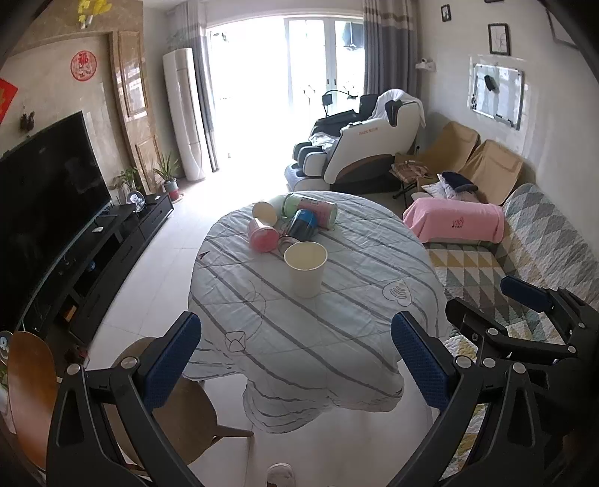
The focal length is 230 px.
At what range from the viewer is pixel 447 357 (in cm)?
6.9

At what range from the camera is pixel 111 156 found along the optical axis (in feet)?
4.803

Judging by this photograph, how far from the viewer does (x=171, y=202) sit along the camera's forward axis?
2.059m

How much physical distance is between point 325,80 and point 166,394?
10.439ft

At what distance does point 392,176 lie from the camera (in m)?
2.088

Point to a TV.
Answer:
(45, 187)

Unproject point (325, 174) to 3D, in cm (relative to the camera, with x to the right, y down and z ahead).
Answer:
(26.6, -62.9, 191.5)

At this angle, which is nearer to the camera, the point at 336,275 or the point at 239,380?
the point at 336,275

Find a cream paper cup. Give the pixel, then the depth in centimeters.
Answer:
(306, 274), 36.9 centimeters

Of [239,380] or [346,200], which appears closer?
[346,200]

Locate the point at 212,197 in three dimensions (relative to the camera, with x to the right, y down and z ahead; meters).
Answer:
(-0.846, -0.504, 2.246)

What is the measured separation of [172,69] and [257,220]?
252.6 centimetres

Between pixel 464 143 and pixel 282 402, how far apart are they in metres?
2.102

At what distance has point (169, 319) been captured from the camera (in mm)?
1179

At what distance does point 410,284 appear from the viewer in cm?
42.6

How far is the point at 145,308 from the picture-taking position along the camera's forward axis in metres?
1.225

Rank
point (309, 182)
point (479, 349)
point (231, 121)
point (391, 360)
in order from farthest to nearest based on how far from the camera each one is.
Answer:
point (231, 121), point (309, 182), point (391, 360), point (479, 349)

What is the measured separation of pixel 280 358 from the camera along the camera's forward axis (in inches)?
13.20

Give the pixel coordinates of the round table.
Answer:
[337, 330]

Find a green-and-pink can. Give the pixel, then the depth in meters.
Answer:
(313,208), 0.557 meters

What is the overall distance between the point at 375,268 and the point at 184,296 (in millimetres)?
1240
